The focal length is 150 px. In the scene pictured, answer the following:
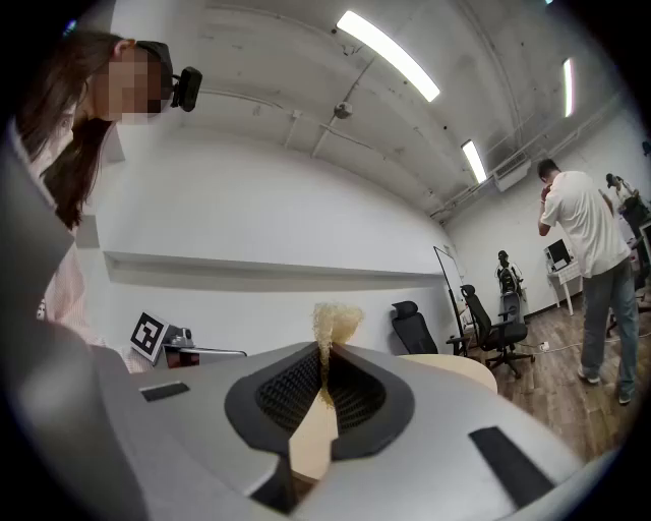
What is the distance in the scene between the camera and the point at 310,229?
4.020 feet

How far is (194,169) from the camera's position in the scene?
35.19 inches

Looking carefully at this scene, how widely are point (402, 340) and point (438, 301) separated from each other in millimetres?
1584

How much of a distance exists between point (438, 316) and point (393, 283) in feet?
3.967

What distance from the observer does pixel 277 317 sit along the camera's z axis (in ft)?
3.071

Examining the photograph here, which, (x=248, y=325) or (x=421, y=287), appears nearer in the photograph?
(x=248, y=325)

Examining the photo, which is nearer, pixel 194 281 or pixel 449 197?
pixel 194 281

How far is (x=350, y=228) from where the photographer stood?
1499mm

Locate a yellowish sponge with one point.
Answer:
[336, 323]

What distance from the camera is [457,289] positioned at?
163.1cm

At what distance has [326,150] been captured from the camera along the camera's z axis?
5.768ft

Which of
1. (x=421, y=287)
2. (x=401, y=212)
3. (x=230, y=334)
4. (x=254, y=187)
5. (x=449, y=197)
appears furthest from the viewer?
(x=449, y=197)

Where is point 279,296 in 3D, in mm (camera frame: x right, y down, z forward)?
(-314, 239, 1002)

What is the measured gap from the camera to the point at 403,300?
1.705 meters

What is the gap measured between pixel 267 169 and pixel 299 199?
0.454m

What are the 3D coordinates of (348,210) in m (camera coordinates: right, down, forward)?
(0.247, -0.556, 1.618)

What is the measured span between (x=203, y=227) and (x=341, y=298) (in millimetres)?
1129

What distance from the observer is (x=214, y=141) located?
1.097 meters
